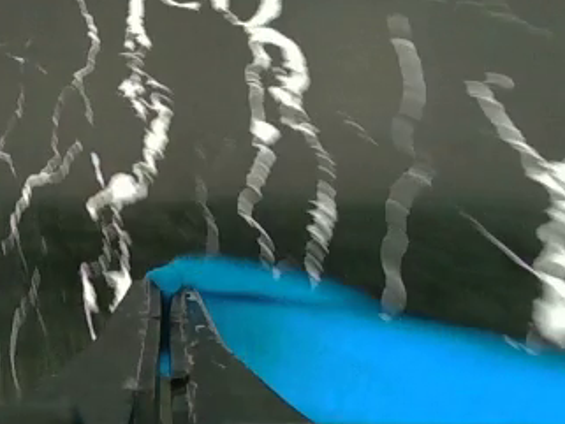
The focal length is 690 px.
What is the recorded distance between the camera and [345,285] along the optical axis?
246mm

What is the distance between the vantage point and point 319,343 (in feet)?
0.799

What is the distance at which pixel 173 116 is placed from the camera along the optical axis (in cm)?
25.5

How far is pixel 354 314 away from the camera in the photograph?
0.245m

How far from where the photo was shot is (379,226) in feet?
0.823

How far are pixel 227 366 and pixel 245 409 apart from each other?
16 mm

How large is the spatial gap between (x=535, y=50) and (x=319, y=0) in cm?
8.1

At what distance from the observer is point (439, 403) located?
0.248m

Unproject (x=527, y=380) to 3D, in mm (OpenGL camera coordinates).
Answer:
(82, -57, -246)

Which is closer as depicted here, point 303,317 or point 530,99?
point 303,317

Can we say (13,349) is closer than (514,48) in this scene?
Yes

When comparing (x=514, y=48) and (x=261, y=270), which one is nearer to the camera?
(x=261, y=270)

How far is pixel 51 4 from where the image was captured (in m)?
0.263

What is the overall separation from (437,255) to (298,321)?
2.11 inches

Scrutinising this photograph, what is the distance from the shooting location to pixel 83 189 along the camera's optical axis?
0.248 m

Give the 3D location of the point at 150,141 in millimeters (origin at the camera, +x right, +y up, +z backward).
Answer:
(-49, 26, -253)

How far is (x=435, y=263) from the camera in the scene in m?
0.249

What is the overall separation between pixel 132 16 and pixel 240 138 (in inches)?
2.58

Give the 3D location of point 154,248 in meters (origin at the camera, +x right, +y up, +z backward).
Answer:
(-0.047, -0.013, -0.245)

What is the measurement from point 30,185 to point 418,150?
0.468ft

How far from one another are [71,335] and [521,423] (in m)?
0.159
